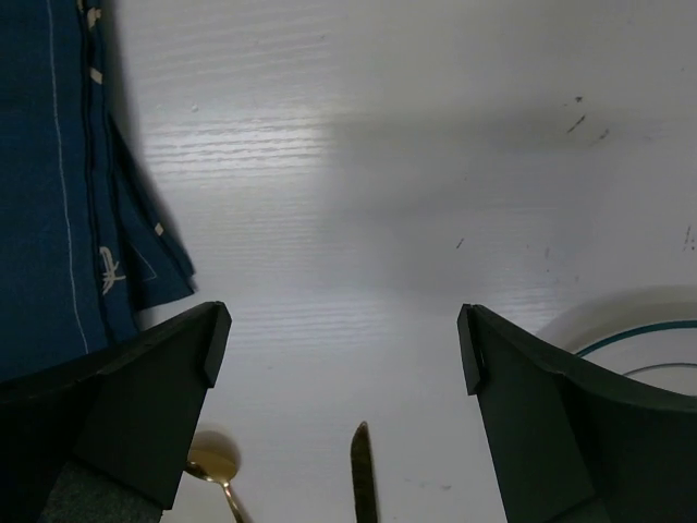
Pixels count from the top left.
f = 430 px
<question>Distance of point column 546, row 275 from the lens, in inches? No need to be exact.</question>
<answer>9</answer>
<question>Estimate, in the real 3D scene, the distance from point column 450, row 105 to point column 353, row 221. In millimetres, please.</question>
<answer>76</answer>
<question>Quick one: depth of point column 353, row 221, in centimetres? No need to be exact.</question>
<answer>23</answer>
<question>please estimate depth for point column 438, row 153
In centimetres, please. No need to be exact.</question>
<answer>22</answer>
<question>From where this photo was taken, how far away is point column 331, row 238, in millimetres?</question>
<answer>235</answer>
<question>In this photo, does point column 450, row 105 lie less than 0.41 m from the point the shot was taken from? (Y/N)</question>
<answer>Y</answer>
